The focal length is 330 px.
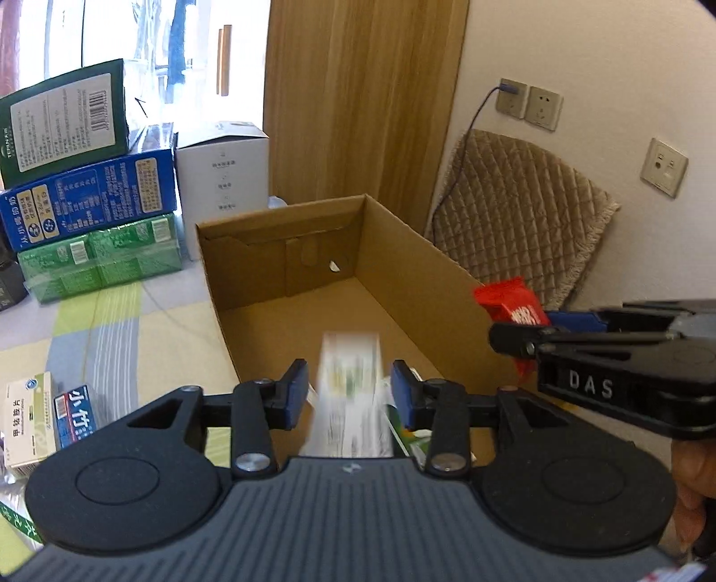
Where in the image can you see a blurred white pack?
(351, 384)

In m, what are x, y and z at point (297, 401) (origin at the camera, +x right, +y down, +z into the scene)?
(-0.018, 0.039, 0.107)

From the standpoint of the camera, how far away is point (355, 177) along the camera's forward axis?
2.505ft

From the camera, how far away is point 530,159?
23.08 inches

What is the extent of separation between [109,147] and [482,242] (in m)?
0.740

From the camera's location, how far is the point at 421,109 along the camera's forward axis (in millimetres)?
732

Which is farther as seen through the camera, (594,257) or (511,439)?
(594,257)

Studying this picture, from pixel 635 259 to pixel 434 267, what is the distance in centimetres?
48.6

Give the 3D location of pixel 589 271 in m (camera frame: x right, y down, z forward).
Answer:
(0.501, -0.028, 0.572)

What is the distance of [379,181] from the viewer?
0.806 m

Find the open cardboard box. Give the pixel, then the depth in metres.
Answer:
[359, 251], 0.454 metres

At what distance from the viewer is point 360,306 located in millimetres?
437

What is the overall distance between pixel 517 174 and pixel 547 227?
0.133 meters

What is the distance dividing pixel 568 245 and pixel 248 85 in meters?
0.736

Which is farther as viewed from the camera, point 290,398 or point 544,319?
point 544,319

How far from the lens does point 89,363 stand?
303mm

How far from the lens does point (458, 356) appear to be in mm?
326

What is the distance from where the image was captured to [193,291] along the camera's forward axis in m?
0.428

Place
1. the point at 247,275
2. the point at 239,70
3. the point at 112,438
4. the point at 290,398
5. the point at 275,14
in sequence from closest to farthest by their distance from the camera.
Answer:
the point at 112,438
the point at 290,398
the point at 247,275
the point at 275,14
the point at 239,70
